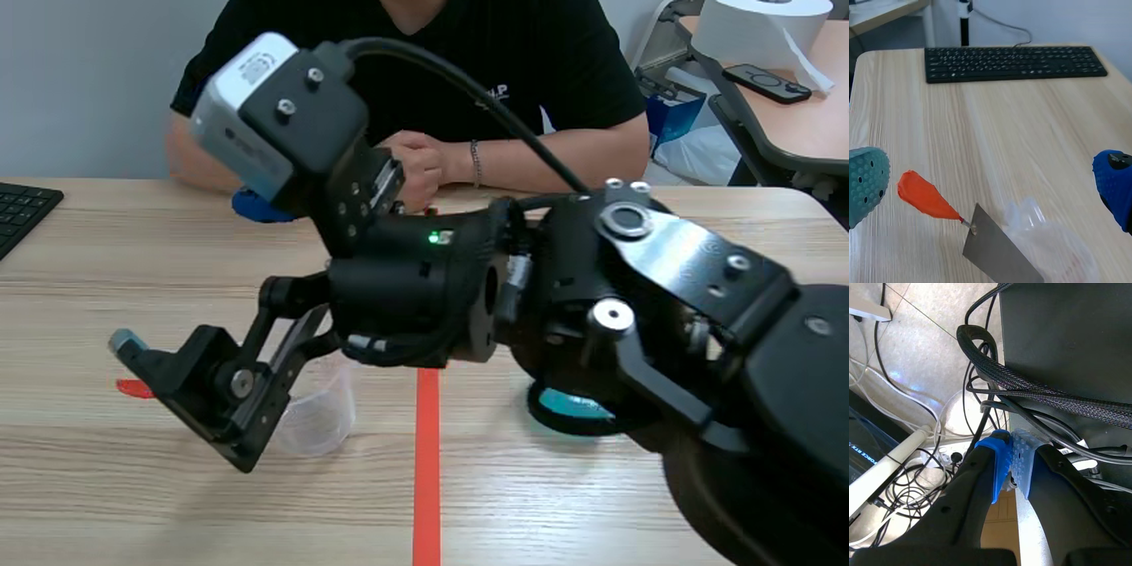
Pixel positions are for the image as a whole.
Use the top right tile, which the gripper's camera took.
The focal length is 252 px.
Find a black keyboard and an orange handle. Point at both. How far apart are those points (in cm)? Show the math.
Black keyboard: pixel (1014, 63), depth ≈ 56.3 cm
Orange handle: pixel (924, 195), depth ≈ 15.7 cm
Difference across the image ≈ 23.5 cm
Depth difference = 56.3 - 15.7 = 40.6 cm
Total distance = sqrt(difference across the image^2 + depth difference^2) = sqrt(23.5^2 + 40.6^2) = 46.9 cm
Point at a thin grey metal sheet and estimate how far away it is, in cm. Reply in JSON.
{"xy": [1001, 257], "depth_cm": 21.2}
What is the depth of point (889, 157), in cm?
37.5
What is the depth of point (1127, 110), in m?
0.519
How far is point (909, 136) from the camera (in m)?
0.408
